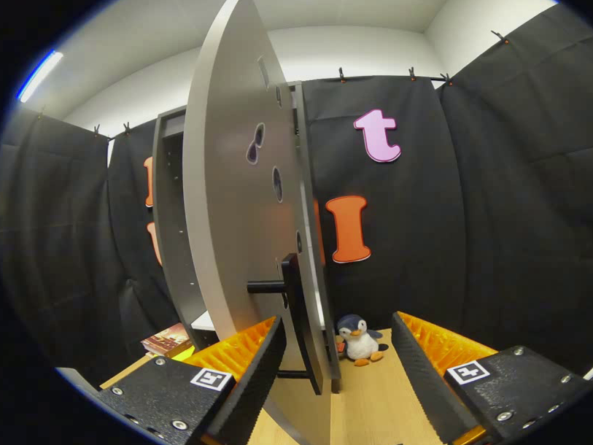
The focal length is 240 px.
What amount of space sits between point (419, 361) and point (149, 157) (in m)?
1.27

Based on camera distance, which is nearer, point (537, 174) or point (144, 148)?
point (537, 174)

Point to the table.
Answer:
(373, 405)

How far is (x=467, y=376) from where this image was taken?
0.171 feet

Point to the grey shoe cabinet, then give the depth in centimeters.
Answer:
(173, 223), 54.2 centimeters

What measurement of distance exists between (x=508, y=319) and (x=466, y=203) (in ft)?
2.08

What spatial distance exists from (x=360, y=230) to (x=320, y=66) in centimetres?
106.7

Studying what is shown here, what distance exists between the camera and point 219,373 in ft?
0.24

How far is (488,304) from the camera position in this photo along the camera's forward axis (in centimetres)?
73.4

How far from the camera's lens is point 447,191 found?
877 mm

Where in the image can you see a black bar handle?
(292, 312)

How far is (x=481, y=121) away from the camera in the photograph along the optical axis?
682 millimetres

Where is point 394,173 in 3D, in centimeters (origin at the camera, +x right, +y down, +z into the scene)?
(40.5, -23.9, 92.3)

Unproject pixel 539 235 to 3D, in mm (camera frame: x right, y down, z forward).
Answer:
(806, 56, 489)

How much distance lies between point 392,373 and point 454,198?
839 mm

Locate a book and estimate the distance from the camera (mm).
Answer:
[168,341], 691 mm

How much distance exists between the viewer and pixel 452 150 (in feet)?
2.84

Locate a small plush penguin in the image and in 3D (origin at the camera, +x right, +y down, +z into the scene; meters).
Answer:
(360, 341), at (0.186, 0.431, 0.647)

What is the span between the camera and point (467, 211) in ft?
2.82

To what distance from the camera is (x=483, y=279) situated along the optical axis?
776 millimetres
